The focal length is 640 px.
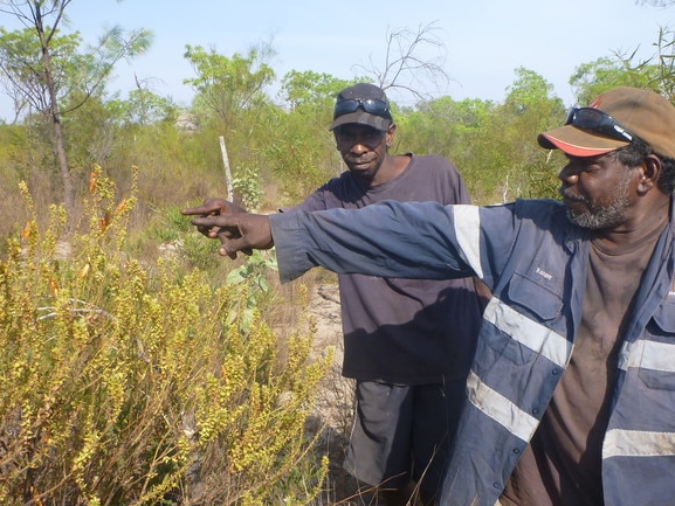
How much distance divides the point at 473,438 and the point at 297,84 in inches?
1603

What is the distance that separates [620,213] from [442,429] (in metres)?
1.32

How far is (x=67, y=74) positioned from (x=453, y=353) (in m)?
10.5

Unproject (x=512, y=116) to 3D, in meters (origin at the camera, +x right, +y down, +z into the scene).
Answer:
(5.34, -4.16, 19.29)

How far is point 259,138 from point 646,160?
12590mm

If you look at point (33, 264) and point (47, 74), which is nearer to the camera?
point (33, 264)

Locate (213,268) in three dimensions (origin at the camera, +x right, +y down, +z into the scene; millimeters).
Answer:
(-1244, 154, 6422)

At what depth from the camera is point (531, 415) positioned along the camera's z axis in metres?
1.73

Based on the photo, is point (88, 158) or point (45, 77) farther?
point (88, 158)

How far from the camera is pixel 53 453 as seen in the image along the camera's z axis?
167 centimetres

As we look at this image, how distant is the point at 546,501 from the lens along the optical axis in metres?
1.84

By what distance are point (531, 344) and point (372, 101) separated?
1462 millimetres

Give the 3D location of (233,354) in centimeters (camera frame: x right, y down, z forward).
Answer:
(-30, 30, 184)

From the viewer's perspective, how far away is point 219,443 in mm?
1876

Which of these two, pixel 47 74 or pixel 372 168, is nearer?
pixel 372 168

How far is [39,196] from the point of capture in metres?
9.90

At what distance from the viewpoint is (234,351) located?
178 cm

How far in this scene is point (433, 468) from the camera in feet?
8.73

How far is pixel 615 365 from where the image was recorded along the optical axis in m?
1.69

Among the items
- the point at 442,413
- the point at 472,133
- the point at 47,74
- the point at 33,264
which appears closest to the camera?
the point at 33,264

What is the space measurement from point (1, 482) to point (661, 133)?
6.01ft

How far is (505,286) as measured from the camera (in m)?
1.80

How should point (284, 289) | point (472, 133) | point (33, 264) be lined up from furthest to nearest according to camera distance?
point (472, 133), point (284, 289), point (33, 264)
